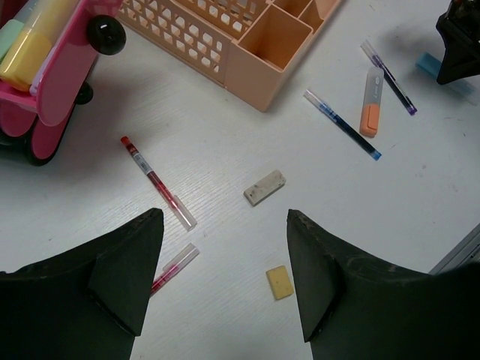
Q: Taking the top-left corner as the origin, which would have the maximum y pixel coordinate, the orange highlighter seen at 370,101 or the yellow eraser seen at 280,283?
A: the yellow eraser
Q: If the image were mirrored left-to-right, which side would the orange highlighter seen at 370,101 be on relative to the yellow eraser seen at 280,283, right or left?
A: left
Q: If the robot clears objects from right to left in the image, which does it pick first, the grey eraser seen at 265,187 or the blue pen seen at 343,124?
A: the blue pen
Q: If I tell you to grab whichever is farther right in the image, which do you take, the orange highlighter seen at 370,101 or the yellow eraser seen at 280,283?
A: the orange highlighter
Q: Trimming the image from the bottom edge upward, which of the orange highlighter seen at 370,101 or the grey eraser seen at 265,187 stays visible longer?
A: the orange highlighter
